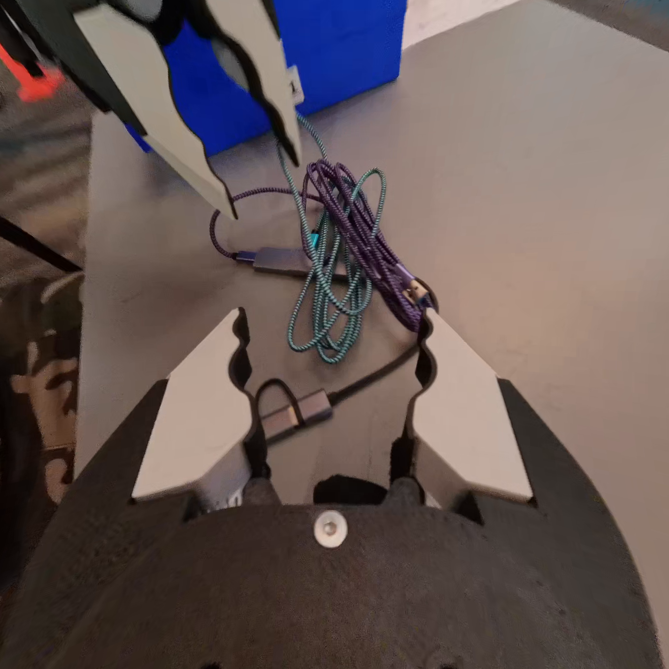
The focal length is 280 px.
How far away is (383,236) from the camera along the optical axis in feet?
0.672

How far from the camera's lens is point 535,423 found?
0.242 feet

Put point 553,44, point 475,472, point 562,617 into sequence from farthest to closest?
1. point 553,44
2. point 475,472
3. point 562,617

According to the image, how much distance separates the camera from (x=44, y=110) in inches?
85.23

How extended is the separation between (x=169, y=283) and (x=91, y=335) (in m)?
0.075

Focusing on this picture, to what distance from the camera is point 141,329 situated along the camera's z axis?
230 mm

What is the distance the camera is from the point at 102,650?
0.037 metres

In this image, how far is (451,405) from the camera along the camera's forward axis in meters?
0.079

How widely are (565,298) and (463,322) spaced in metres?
0.064

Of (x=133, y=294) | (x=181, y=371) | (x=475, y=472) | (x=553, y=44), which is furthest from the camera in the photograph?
(x=553, y=44)

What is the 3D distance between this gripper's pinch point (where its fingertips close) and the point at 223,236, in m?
0.164

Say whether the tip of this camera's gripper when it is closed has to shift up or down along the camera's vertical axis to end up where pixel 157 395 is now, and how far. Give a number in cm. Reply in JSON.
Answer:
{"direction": "down", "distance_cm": 3.2}

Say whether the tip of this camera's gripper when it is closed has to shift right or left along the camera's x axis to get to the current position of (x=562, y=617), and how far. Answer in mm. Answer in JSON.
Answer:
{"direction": "right", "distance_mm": 32}

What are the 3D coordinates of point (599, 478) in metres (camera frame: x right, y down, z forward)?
(0.132, 0.072, 0.140)

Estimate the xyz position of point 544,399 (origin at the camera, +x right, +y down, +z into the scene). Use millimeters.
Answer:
(119, 37, 158)

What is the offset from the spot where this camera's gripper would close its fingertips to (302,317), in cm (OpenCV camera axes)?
(-2.4, 0.2, 5.6)

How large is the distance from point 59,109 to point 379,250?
3305 mm

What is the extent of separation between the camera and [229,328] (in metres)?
0.111

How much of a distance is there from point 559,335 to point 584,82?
0.860ft

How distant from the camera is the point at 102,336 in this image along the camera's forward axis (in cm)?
23.4

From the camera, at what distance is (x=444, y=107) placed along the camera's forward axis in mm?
278

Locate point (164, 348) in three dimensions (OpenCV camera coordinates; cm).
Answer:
(-13.2, 1.1, 21.8)

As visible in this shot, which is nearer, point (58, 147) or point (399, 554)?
point (399, 554)

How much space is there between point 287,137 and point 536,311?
195 millimetres

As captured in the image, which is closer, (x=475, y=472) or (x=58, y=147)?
(x=475, y=472)

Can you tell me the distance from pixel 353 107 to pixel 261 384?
31.1cm

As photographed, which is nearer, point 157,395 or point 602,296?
point 157,395
